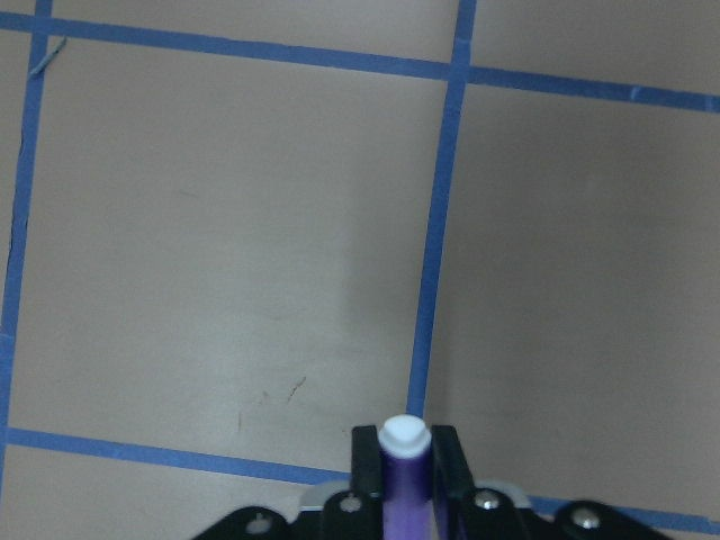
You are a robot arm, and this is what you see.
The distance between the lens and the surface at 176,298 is 30.5 cm.
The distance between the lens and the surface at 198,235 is 30.4 cm.
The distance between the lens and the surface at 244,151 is 30.2 cm.
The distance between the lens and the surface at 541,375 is 30.3 cm.
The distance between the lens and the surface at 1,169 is 30.4 cm.
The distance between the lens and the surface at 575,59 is 29.6 cm.
